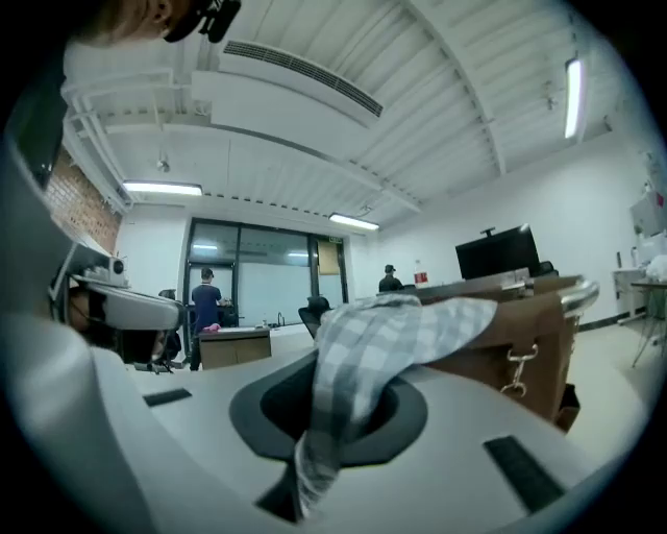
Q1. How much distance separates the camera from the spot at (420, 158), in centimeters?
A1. Estimated at 192.8 cm.

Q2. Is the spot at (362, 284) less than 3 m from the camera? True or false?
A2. False.

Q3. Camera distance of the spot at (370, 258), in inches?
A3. 164.8 in from the camera.

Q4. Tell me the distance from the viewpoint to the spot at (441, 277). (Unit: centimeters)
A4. I'd estimate 281.1 cm.

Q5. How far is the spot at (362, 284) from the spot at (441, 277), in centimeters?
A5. Looks like 182.0 cm.

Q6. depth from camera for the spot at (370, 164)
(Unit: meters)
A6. It's roughly 2.099 m from the lens.

